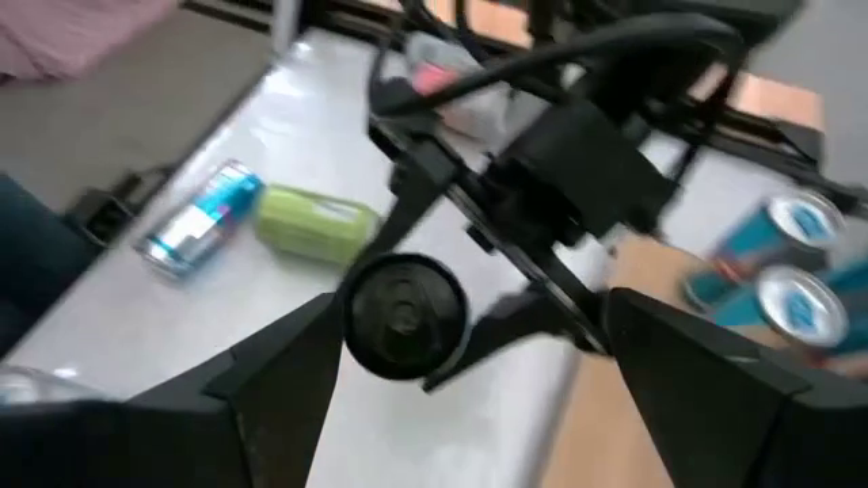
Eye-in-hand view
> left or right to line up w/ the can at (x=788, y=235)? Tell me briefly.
My answer: right.
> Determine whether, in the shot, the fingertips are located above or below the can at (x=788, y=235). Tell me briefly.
In the shot, the fingertips are below the can at (x=788, y=235).
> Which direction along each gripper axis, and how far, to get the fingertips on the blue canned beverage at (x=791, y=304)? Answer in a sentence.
In the tool frame, the offset from the fingertips to the blue canned beverage at (x=791, y=304) is 223 millimetres right, 81 millimetres down and 155 millimetres forward.
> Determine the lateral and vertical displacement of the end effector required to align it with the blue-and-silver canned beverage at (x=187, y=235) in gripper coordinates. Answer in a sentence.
To line the gripper up with the blue-and-silver canned beverage at (x=187, y=235) in its own frame, it should move 258 millimetres left and 90 millimetres down.
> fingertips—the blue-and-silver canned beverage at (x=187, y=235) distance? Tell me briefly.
Around 418 millimetres to the blue-and-silver canned beverage at (x=187, y=235).
